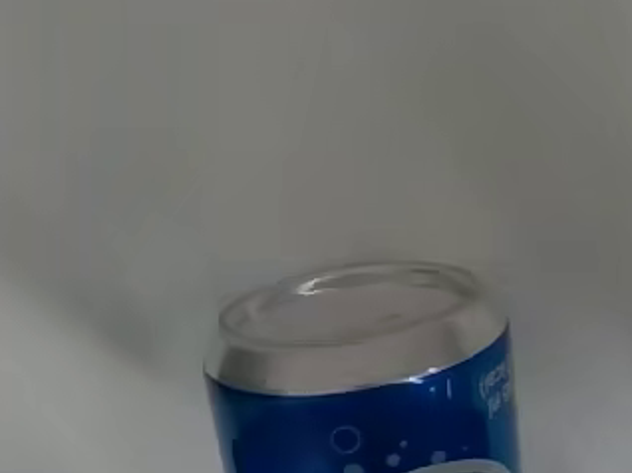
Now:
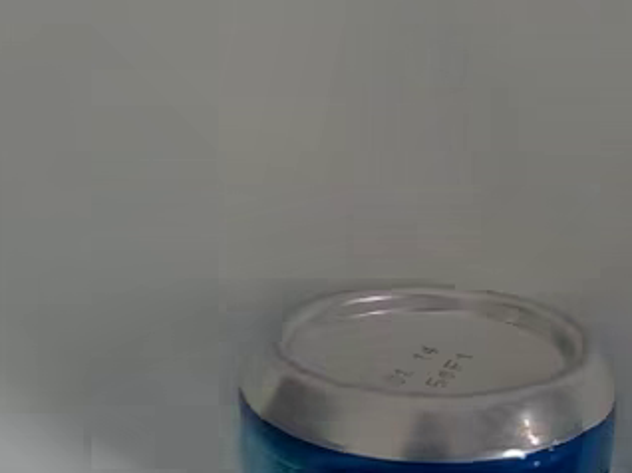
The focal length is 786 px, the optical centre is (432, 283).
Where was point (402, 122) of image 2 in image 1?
[418, 122]
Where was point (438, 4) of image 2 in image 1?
[436, 20]
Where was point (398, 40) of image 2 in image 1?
[407, 54]
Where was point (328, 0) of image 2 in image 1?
[346, 28]
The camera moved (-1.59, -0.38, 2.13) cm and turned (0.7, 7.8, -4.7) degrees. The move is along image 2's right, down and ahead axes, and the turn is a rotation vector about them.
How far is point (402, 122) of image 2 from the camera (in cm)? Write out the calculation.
Same point in image 1: (418, 122)
Lens distortion: small
With the camera's turn undone = (418, 122) rotated by (-0.7, -7.8, 4.7) degrees = (323, 125)
Disparity in x = 323 − 402 = -79 px
Pixels from centre = 323 − 432 = -109 px
Depth = (focal length × move right − pixels from centre × move ahead) / disparity = (786 × (-1.59) − (-109) × 2.13) / (-79) = (-1249.74 − (-232.17)) / (-79) = -1017.57 / (-79) = 12.9 cm
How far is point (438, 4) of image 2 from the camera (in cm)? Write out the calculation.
Same point in image 1: (436, 20)
Lens distortion: small
With the camera's turn undone = (436, 20) rotated by (-0.7, -7.8, 4.7) degrees = (350, 26)
Disparity in x = 350 − 438 = -88 px
Pixels from centre = 350 − 432 = -82 px
Depth = (focal length × move right − pixels from centre × move ahead) / disparity = (786 × (-1.59) − (-82) × 2.13) / (-88) = (-1249.74 − (-174.66)) / (-88) = -1075.08 / (-88) = 12.2 cm
